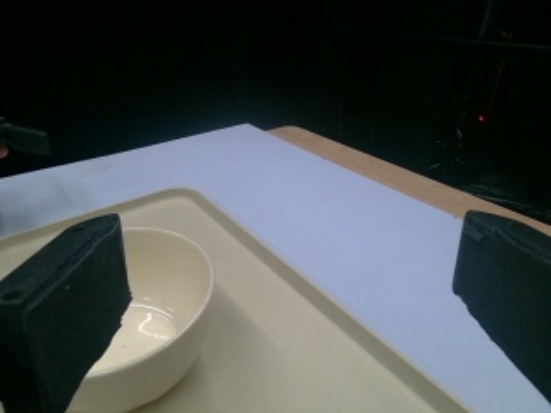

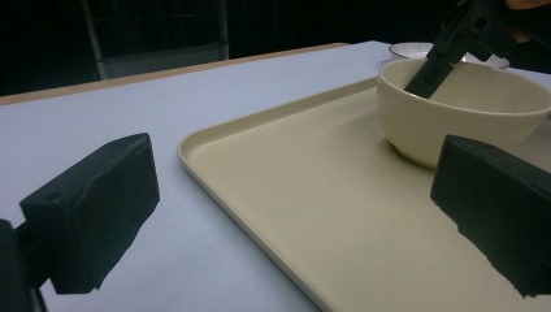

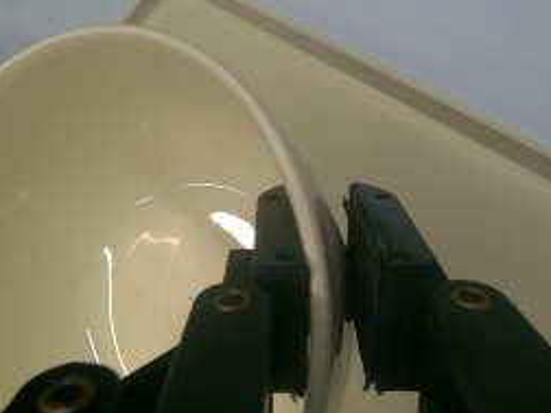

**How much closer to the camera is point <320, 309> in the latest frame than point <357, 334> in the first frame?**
18.1 centimeters

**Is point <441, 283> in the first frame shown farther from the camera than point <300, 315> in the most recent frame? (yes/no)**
yes

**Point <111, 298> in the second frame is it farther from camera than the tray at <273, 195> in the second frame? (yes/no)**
no

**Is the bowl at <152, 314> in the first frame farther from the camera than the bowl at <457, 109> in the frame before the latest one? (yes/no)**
yes

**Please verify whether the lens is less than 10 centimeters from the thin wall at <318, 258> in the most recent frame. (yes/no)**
yes

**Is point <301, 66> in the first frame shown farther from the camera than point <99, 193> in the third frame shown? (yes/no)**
yes

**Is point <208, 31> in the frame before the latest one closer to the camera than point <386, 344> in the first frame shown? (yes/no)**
no

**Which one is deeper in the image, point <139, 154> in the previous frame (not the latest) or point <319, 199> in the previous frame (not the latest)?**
point <319, 199> in the previous frame (not the latest)

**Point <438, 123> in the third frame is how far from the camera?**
24.0 centimeters

